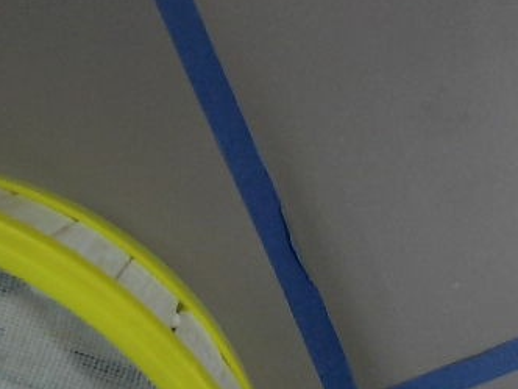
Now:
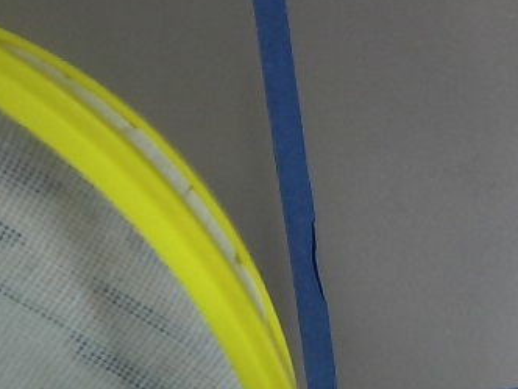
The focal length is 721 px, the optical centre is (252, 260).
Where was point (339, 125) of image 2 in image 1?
[279, 98]
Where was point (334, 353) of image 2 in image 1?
[340, 338]
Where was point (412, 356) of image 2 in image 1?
[424, 321]
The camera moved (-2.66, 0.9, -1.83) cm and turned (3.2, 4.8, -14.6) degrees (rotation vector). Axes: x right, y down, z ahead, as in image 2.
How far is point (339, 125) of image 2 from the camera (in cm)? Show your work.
Match in image 1: (279, 98)
Lens distortion: small
Without the rotation = (279, 98) rotated by (-3.2, -4.8, 14.6) degrees = (254, 144)
Parallax in x = 254 - 339 = -85 px
Pixels from centre = 254 - 252 = 2 px
Depth = (focal length × move right - pixels from centre × move ahead) / parallax = (721 × (-2.66) - 2 × (-1.83)) / (-85) = (-1917.86 - (-3.66)) / (-85) = -1914.2 / (-85) = 22.5 cm
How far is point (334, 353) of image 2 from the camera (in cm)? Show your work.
Match in image 1: (340, 338)
Lens distortion: small
Without the rotation = (340, 338) rotated by (-3.2, -4.8, 14.6) degrees = (253, 390)
Parallax in x = 253 - 334 = -81 px
Pixels from centre = 253 - 252 = 1 px
Depth = (focal length × move right - pixels from centre × move ahead) / parallax = (721 × (-2.66) - 1 × (-1.83)) / (-81) = (-1917.86 - (-1.83)) / (-81) = -1916.03 / (-81) = 23.7 cm
